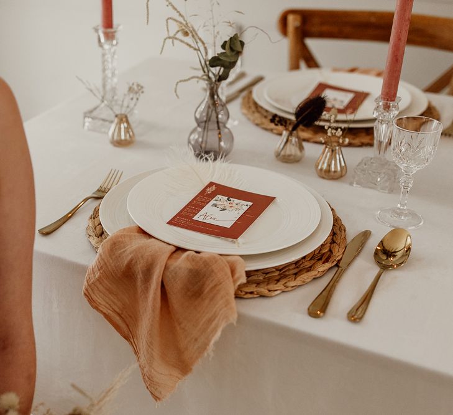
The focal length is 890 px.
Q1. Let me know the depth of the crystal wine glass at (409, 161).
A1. Approximately 128.1 centimeters.

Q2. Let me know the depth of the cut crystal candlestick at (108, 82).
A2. Approximately 170.8 centimeters.

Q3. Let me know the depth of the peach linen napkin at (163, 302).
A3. Approximately 112.3 centimeters.

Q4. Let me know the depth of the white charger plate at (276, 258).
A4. Approximately 115.6 centimeters.

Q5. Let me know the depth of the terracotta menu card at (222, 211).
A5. Approximately 124.4 centimeters.

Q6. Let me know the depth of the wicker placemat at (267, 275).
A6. Approximately 113.9 centimeters.

